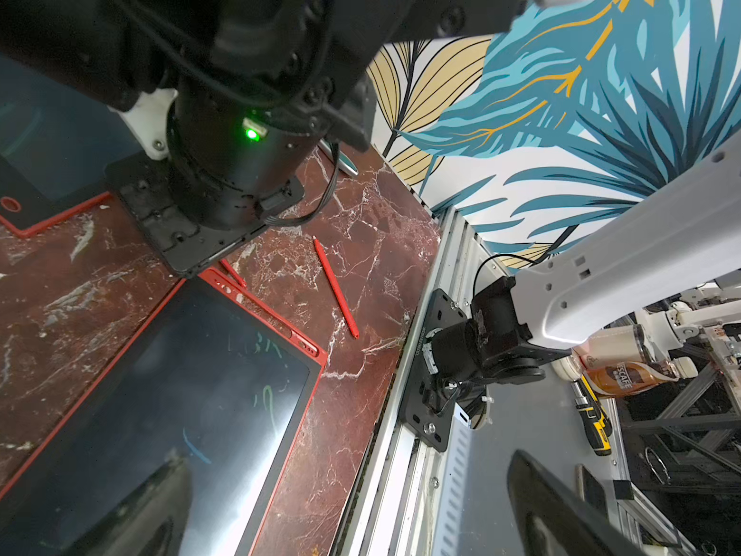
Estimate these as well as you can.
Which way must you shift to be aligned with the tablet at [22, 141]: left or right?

left

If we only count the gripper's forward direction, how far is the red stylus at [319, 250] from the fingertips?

around 28 centimeters

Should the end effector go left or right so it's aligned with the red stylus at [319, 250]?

left

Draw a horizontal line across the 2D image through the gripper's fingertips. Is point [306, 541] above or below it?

below

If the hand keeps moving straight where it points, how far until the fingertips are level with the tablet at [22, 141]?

around 18 centimeters

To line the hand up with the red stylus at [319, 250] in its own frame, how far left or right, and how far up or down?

left 3 centimeters; down 4 centimeters

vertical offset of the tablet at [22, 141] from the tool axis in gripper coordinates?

up 7 centimeters

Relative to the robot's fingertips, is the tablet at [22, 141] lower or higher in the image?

higher

